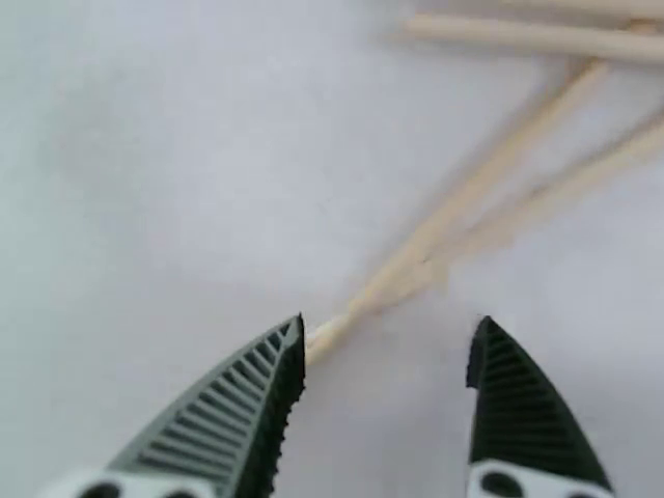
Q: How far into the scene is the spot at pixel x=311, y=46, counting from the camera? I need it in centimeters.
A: Approximately 12.2 cm.
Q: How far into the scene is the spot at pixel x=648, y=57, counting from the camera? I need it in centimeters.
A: Approximately 10.3 cm.
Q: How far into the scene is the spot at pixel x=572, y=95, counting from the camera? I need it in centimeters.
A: Approximately 11.0 cm.
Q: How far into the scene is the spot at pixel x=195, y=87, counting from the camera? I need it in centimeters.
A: Approximately 13.5 cm.
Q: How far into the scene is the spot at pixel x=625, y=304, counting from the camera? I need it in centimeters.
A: Approximately 12.2 cm.
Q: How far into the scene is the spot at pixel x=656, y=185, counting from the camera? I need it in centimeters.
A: Approximately 11.2 cm.
